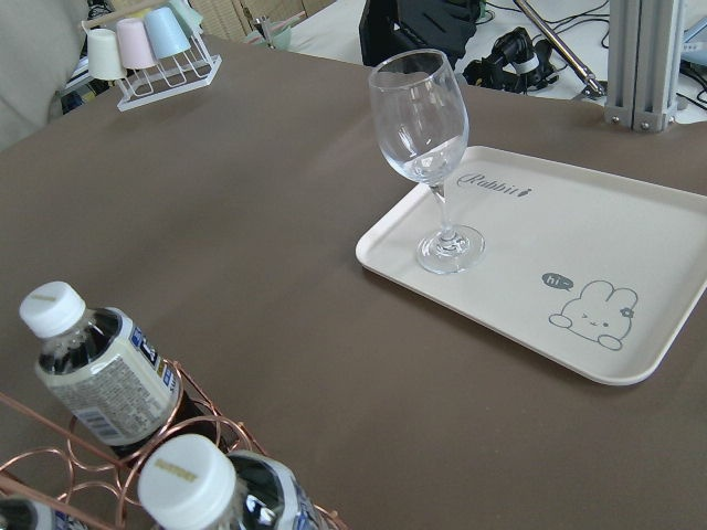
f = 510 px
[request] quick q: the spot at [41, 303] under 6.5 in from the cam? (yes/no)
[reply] No
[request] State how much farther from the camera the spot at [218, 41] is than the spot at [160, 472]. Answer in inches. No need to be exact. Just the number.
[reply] 44
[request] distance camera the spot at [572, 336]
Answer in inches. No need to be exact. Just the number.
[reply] 16
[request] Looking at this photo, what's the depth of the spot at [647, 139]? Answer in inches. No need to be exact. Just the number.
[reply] 22
